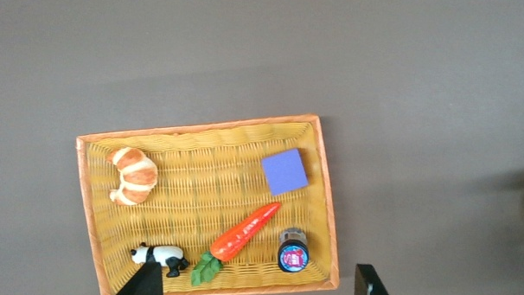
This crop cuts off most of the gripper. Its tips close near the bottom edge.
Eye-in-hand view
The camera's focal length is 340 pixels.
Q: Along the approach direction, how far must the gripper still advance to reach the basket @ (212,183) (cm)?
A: 43.2
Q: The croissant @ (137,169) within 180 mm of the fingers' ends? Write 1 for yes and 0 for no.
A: 0
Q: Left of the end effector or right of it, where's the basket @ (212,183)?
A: left
